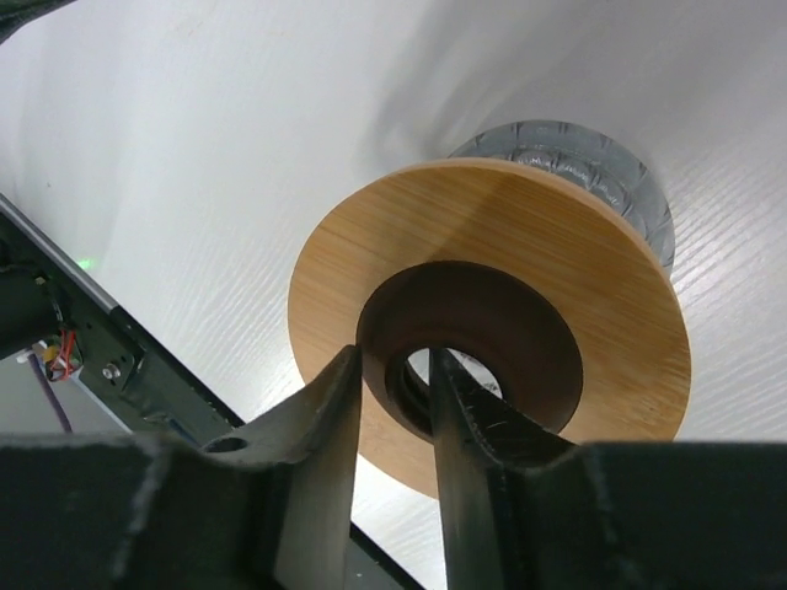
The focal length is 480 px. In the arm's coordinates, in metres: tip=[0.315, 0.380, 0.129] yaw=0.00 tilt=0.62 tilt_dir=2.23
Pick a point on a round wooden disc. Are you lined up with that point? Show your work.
Round wooden disc: at (512, 218)
Going straight down, the gripper lands at: (395, 351)
Offset right in the picture: about 0.032 m
Offset up in the picture: about 0.045 m
Picture right, in the arm's axes = (cos(yaw), sin(yaw)) = (cos(0.00), sin(0.00)) = (1.000, 0.000)
Picture up, in the arm's axes = (-sin(yaw), cos(yaw)) = (0.000, 1.000)
Move = offset right * picture right + offset up * picture up = 0.032 * (1.000, 0.000) + 0.045 * (0.000, 1.000) = (0.032, 0.045) m
Goal = tip + move = (0.315, 0.380) + (0.032, 0.045) = (0.347, 0.425) m
Distance to move = sqrt(0.032^2 + 0.045^2) = 0.055 m
Lined up (within 0.02 m)? 0.055 >= 0.02, so no
